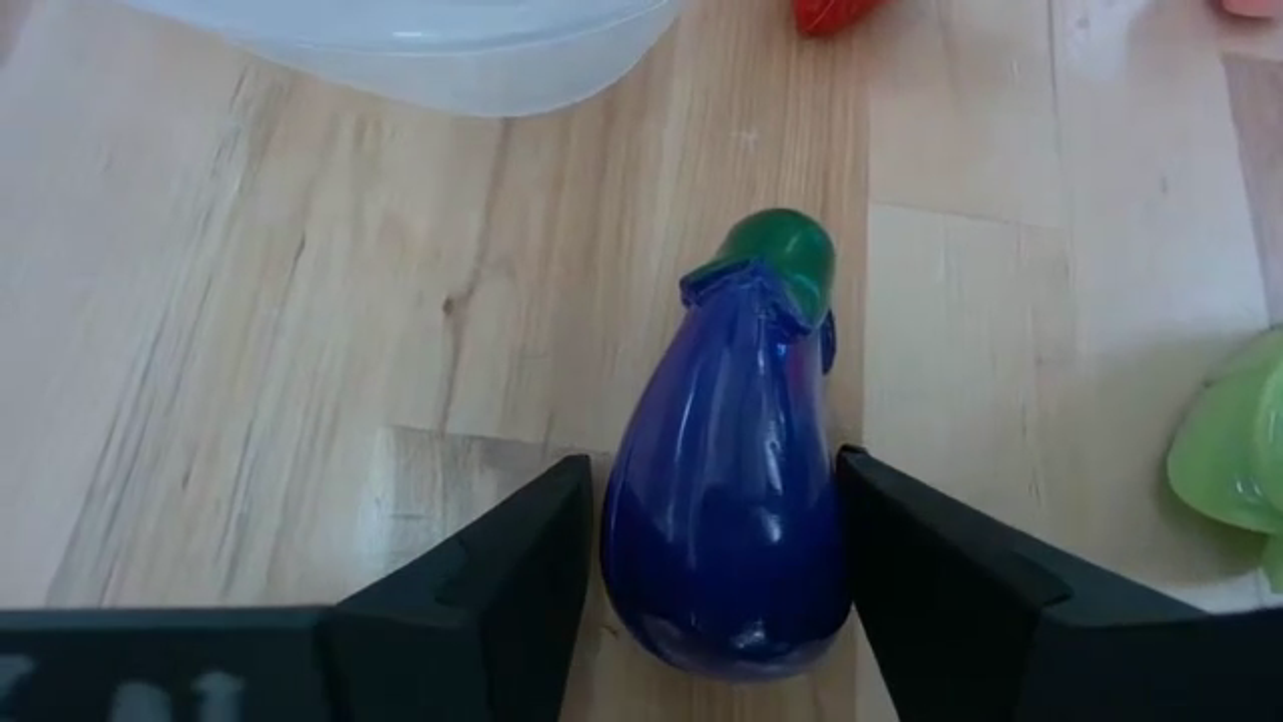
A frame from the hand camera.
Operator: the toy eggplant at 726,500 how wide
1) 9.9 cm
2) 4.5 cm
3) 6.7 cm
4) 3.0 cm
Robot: 4)
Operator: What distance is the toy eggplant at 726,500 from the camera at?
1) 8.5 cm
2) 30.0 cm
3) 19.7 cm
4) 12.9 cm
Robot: 1)
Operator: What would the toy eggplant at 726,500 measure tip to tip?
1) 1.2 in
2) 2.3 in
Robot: 2)
